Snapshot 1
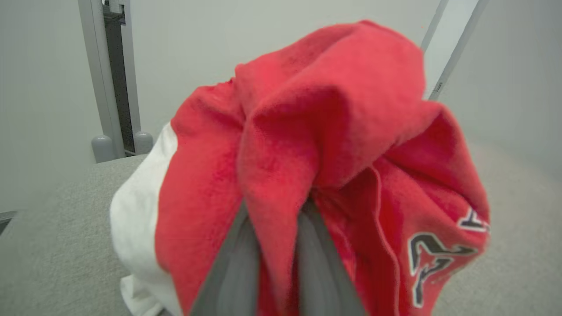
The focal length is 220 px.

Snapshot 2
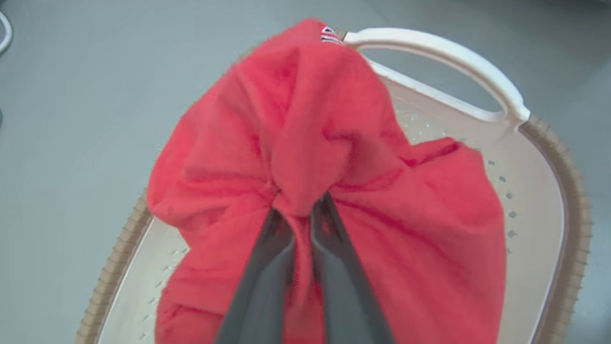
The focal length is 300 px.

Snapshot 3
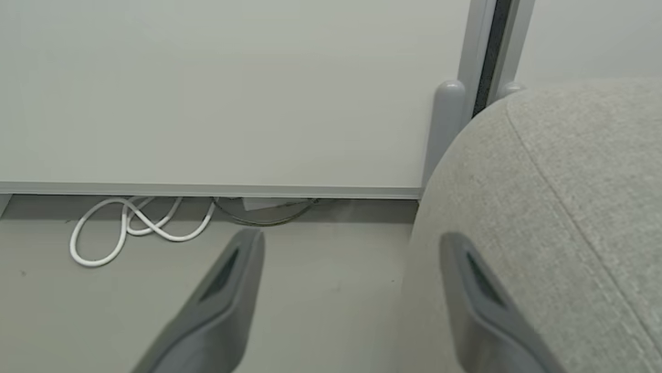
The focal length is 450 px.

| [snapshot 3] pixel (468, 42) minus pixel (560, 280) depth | 39 centimeters |
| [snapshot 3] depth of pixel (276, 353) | 51 centimeters |
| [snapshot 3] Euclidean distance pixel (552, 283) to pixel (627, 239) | 3 centimeters |
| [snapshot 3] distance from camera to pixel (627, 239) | 15 centimeters |
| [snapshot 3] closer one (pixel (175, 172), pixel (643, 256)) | pixel (643, 256) |
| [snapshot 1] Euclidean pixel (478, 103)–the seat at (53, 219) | 100 centimeters |
